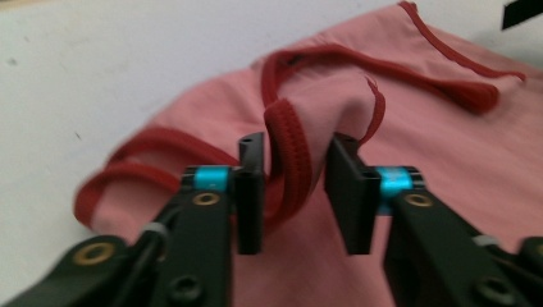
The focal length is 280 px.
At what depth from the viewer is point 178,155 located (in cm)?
12.2

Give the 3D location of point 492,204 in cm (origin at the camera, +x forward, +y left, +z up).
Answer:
(14.8, -11.9, -2.7)

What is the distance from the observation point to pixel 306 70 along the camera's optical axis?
209 mm

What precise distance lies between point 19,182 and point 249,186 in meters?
0.13

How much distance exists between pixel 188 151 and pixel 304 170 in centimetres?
5.2

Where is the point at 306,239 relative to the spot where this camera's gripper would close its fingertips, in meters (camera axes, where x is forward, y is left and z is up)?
(0.013, -0.006, -0.032)

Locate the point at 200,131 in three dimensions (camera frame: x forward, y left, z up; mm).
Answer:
(154, 39, 12)

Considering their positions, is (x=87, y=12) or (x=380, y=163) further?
(x=87, y=12)

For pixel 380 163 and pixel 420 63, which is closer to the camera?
pixel 380 163

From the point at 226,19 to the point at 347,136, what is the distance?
0.749 ft

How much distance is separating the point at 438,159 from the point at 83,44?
0.28 m

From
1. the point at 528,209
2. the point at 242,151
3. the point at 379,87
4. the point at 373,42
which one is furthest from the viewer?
the point at 373,42

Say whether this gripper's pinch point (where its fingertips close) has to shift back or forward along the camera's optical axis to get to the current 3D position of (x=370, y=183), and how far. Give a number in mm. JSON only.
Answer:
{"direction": "back", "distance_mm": 36}

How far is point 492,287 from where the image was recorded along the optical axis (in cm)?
4.8

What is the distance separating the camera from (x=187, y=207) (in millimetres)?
68

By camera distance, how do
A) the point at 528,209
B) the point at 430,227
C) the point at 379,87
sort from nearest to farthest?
1. the point at 430,227
2. the point at 528,209
3. the point at 379,87

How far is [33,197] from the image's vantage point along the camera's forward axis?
5.12 inches

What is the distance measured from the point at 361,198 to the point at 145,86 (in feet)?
0.56

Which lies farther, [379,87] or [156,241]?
[379,87]

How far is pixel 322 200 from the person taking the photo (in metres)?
0.14

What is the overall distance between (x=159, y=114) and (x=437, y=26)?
0.32m

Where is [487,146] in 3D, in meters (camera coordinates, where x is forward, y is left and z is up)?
(0.176, -0.138, 0.005)

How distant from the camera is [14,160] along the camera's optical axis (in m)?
0.14

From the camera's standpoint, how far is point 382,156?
16.5 cm

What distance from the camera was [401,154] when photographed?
16.8 centimetres

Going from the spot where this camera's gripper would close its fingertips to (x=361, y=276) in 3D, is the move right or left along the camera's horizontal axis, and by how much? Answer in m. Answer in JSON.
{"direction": "right", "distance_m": 0.029}

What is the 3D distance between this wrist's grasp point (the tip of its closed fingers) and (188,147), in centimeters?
4.7
